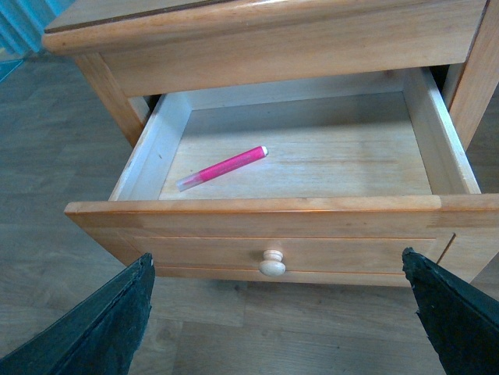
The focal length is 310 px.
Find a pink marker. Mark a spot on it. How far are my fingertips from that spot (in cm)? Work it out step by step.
Where the fingertips would meet: pixel (274, 261), depth ≈ 10.0 cm
Pink marker: pixel (223, 169), depth ≈ 42.1 cm
Ahead = object depth - fingertip depth = 42.1 - 10.0 = 32.1 cm
Right of the fingertips ≈ -4.3 cm
Down from the fingertips ≈ -5.3 cm
Total distance = √(ahead² + right² + down²) = √(32.1² + (-4.3)² + (-5.3)²) = 32.8 cm
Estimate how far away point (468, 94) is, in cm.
32.8
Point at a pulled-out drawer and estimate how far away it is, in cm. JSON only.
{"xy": [258, 204], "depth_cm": 24.7}
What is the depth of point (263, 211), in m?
0.244
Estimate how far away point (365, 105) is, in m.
0.452
